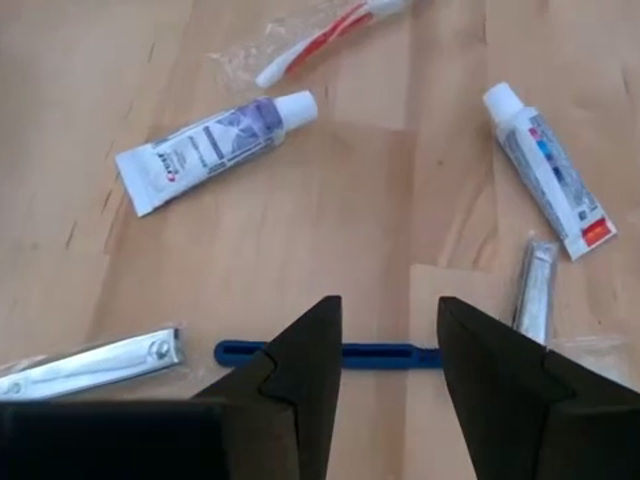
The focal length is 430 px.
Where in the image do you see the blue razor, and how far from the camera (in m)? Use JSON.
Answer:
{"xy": [376, 356], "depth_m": 0.186}

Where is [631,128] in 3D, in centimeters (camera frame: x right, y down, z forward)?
(19.2, -6.9, 25.1)

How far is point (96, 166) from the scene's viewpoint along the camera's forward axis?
8.68 inches

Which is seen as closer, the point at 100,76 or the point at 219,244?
the point at 219,244

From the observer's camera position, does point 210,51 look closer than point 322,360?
No

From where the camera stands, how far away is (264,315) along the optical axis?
0.195 metres

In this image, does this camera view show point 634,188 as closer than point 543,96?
Yes

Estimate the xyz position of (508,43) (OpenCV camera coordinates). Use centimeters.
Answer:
(12.3, -12.8, 27.1)

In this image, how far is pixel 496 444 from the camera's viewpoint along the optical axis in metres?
0.071

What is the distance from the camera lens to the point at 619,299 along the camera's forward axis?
0.679 feet

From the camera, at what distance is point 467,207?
8.76 inches

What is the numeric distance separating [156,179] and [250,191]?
0.044m

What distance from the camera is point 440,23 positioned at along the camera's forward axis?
274mm

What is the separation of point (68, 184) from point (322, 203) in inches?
4.79

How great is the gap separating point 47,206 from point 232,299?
99 millimetres

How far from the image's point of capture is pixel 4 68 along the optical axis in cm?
24.0

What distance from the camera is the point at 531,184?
221mm

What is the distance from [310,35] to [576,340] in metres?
0.225
